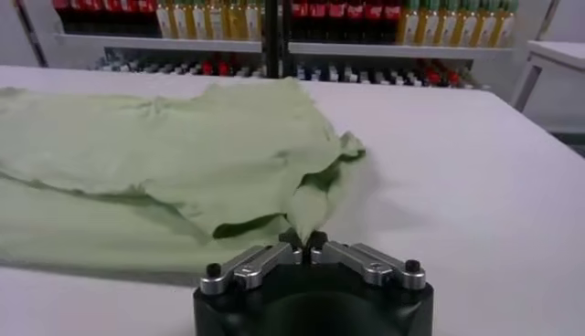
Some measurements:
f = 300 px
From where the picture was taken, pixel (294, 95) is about 50.1cm away.
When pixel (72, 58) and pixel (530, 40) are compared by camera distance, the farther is pixel (72, 58).
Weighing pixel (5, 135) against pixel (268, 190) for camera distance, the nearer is pixel (268, 190).
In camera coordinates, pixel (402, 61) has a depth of 143.6cm.
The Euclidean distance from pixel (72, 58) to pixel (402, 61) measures 155.1cm.
